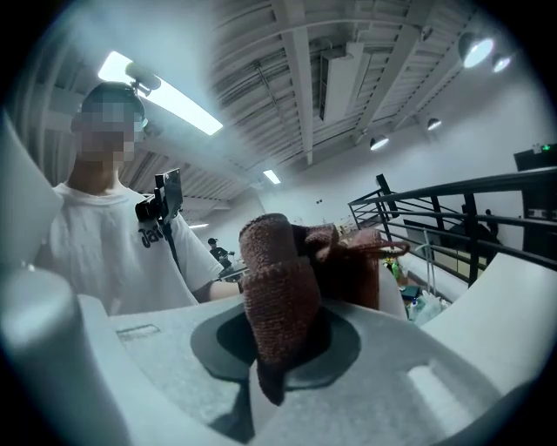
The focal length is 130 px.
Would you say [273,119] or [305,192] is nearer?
[273,119]

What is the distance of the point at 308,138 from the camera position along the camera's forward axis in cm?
263.9

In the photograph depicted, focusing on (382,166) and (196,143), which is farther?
(382,166)

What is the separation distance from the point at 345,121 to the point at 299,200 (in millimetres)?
2828

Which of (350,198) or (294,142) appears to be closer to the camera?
(294,142)

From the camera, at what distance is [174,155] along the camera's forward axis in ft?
4.53

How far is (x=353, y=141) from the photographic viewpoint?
3.79 metres

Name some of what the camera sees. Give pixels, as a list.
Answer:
- cloth (278,288)

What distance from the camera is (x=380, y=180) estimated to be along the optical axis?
281.1 centimetres

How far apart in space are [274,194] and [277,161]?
1237 millimetres

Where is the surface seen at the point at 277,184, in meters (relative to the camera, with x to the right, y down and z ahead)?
(-0.098, -1.449, 4.631)

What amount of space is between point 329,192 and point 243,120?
11.318ft

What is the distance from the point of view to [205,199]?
393.1cm

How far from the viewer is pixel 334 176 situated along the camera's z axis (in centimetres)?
416.7

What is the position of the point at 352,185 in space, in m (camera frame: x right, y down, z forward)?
(2.472, -1.306, 4.052)

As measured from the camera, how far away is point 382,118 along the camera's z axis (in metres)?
2.91

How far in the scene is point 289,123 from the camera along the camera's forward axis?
7.519ft

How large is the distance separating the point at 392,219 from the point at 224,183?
483.1cm
